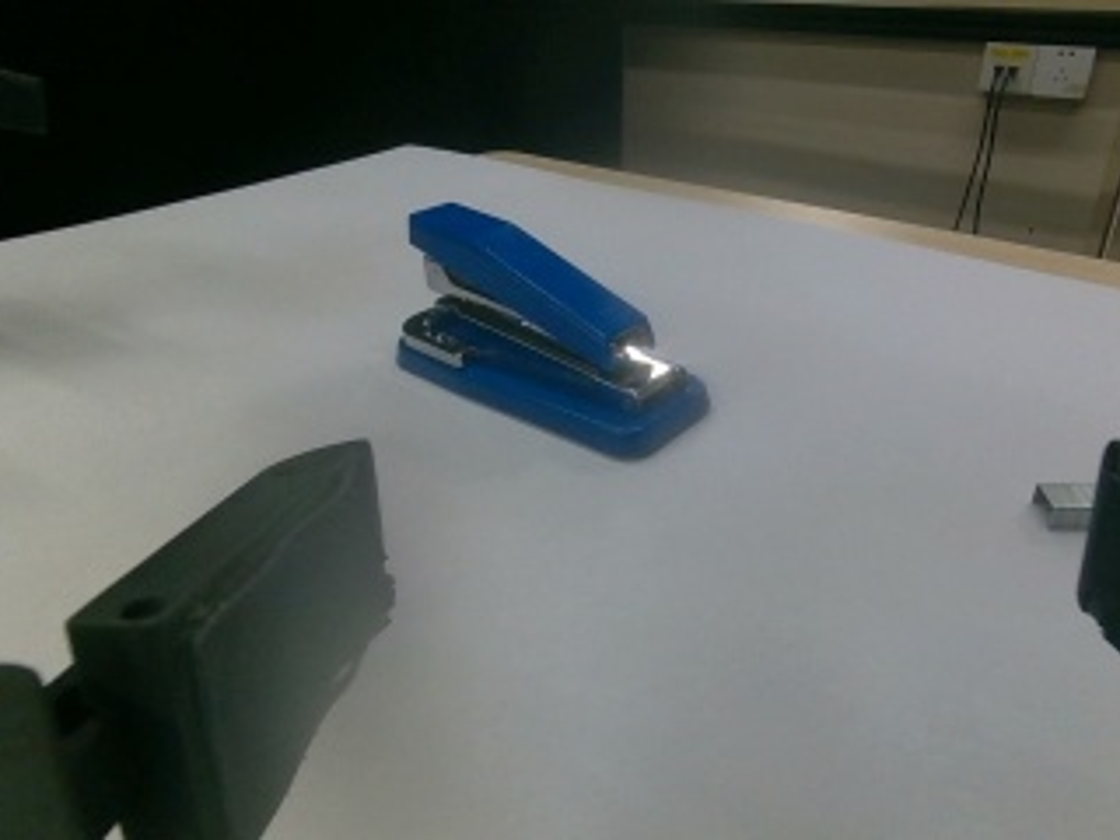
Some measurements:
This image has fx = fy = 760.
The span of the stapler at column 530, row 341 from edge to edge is two inches.
